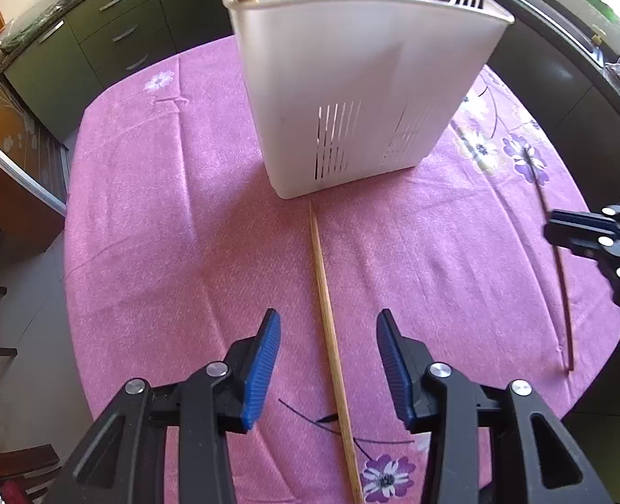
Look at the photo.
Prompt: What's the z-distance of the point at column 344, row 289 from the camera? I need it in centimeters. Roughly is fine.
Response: Around 20 centimeters.

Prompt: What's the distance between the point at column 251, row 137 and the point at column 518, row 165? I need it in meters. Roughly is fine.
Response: Looks like 0.28 meters.

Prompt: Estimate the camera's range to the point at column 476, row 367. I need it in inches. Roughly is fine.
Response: Roughly 7 inches from the viewpoint.

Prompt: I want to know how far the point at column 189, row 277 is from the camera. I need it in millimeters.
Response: Estimated at 197 millimeters.

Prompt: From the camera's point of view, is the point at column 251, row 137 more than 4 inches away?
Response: Yes

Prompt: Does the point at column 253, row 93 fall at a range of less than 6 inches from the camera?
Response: Yes

